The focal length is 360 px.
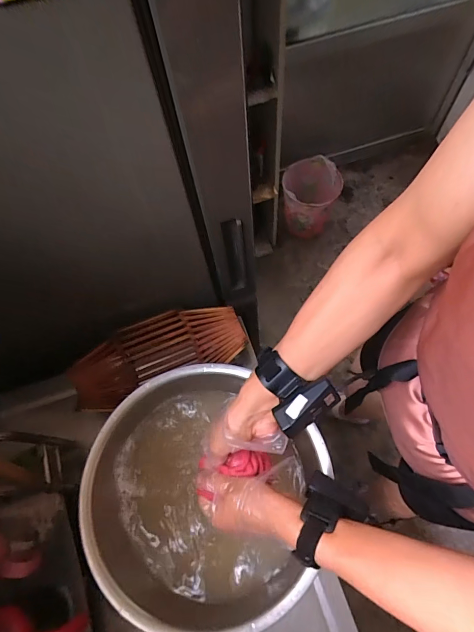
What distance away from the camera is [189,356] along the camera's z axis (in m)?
0.669

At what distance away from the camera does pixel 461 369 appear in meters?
0.236

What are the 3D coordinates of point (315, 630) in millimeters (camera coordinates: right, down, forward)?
(112, 451, 489)

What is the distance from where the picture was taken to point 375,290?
0.351m

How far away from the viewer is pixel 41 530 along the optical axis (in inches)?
21.02

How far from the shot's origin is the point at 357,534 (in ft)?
1.081

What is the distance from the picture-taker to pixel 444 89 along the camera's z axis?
1955mm

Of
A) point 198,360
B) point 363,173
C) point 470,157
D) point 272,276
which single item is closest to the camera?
point 470,157

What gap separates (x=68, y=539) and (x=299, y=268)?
150.4cm

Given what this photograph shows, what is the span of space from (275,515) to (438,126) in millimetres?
2552

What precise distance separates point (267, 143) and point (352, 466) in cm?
126.3

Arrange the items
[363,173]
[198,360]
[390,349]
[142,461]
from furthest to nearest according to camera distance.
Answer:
1. [363,173]
2. [198,360]
3. [142,461]
4. [390,349]

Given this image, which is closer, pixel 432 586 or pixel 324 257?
pixel 432 586

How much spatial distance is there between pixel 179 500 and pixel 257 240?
142.1 centimetres

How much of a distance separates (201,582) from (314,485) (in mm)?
234

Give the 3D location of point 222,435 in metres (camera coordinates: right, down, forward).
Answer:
(-0.017, 0.142, 0.416)

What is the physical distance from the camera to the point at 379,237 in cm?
33.6

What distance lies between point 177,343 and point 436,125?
7.653 ft

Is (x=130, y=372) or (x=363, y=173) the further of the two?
(x=363, y=173)

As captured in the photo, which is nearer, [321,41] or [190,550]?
[190,550]

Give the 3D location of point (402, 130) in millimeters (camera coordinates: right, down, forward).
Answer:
(963, -1078, 2126)

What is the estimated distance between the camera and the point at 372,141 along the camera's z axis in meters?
2.114

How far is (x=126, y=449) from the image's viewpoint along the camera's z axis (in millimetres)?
554
